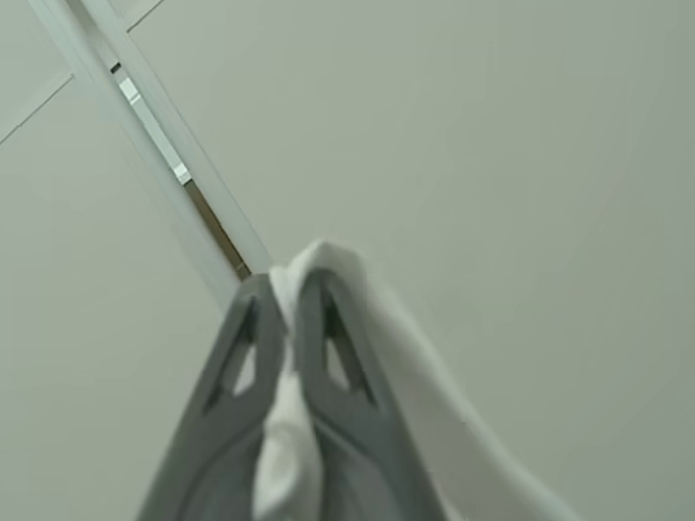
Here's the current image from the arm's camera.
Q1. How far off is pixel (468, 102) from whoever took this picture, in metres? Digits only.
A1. 0.622

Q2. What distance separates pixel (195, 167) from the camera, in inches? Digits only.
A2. 26.7

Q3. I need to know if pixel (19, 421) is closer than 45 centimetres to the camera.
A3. no

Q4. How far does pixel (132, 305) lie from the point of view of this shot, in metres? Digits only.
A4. 0.702

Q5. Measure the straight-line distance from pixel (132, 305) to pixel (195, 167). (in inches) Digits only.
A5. 5.7

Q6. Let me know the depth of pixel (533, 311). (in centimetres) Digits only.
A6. 62.8

